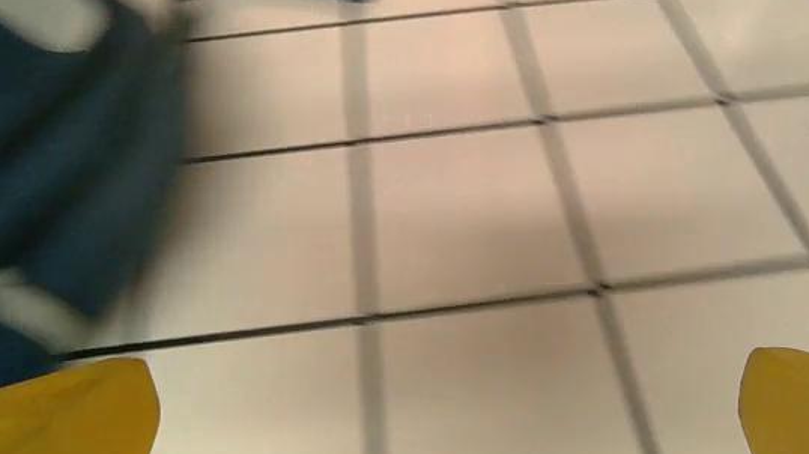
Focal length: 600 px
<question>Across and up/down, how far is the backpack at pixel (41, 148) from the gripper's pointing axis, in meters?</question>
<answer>left 0.165 meters / down 0.029 meters</answer>
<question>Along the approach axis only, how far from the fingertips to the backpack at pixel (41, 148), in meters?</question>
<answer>0.154 meters</answer>
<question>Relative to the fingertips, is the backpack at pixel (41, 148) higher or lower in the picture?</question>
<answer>higher</answer>
